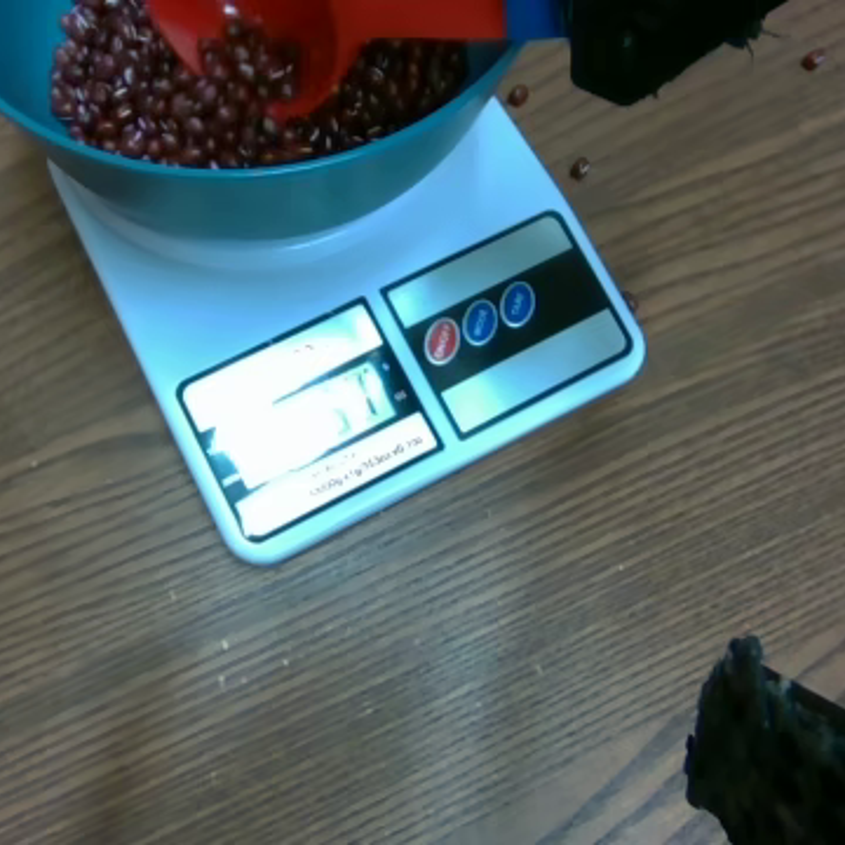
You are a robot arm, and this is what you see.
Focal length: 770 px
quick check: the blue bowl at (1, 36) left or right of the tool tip Pretty sure it's left.
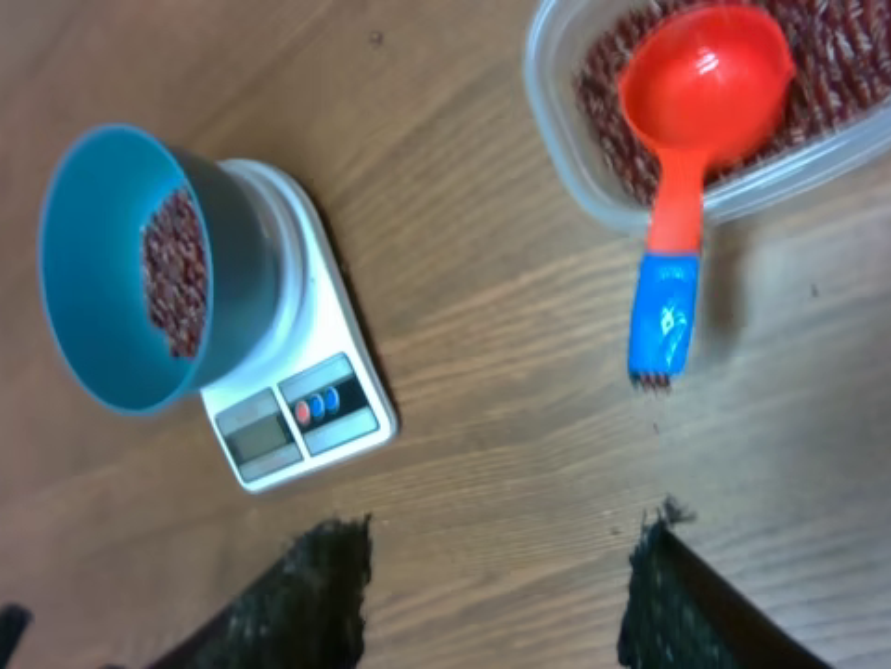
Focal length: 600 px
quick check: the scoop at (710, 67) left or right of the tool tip Pretty sure it's right.
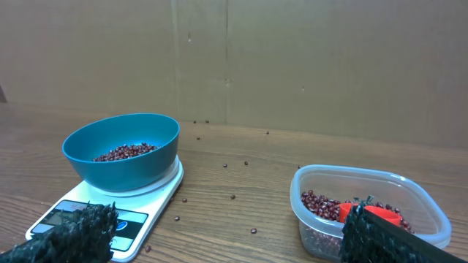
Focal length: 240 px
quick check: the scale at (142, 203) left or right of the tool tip Pretty sure it's left.
